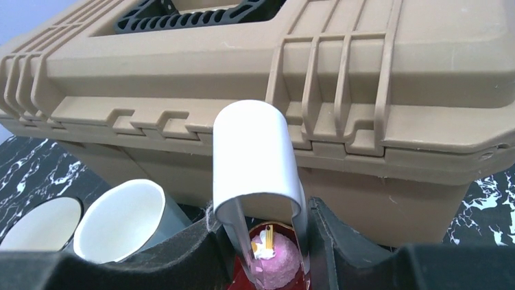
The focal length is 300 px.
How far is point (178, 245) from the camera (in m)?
0.084
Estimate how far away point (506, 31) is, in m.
0.124
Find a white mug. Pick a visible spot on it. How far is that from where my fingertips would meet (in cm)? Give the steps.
Where the fingertips would meet: at (272, 203), depth ≈ 14.9 cm
White mug: at (135, 216), depth ≈ 26.3 cm
Forward = object depth - fingertip depth = 26.3 - 14.9 = 11.4 cm
Right of the fingertips ≈ -12.8 cm
Down from the fingertips ≈ 2.6 cm
Total distance = √(forward² + right² + down²) = √(11.4² + (-12.8)² + 2.6²) = 17.3 cm
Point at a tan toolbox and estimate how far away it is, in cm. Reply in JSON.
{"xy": [398, 79], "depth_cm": 13.7}
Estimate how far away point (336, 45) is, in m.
0.145
